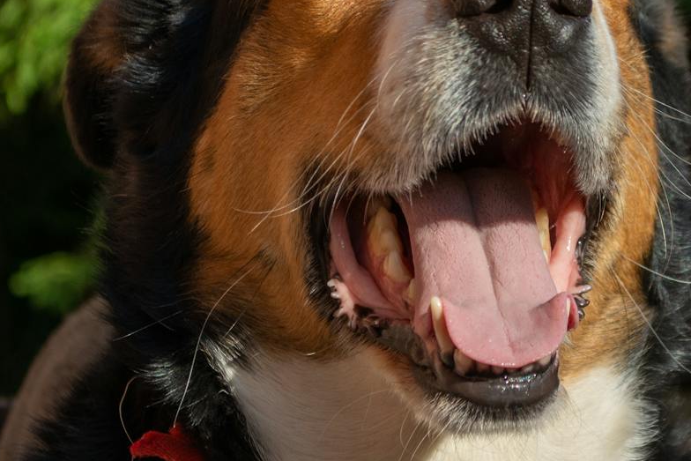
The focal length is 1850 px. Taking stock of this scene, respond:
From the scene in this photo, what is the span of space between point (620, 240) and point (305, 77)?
0.52m

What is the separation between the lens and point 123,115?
287 centimetres

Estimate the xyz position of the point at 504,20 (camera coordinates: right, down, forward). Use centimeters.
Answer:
(21, -28, 246)

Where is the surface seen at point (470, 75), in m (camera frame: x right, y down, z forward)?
(0.17, -0.21, 2.48)

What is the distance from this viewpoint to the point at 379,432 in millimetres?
2592

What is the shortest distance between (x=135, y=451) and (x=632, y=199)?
80 cm

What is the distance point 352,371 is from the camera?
2572 mm

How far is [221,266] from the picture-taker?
264 cm

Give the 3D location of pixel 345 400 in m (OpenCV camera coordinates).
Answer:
(0.00, 0.24, 2.59)

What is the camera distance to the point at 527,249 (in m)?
2.54

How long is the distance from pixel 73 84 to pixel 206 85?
0.29 meters

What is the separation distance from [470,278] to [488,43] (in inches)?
12.5

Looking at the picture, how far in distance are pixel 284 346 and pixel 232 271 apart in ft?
0.43

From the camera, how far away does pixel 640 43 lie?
299 cm

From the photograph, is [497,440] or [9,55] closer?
[497,440]

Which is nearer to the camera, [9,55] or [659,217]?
[659,217]

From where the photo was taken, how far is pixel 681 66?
316cm

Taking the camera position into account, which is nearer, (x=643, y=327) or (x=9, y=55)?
(x=643, y=327)

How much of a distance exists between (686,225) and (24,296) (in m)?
5.13

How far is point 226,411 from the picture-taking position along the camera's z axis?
258 cm

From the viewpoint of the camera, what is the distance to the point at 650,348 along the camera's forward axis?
2770 millimetres
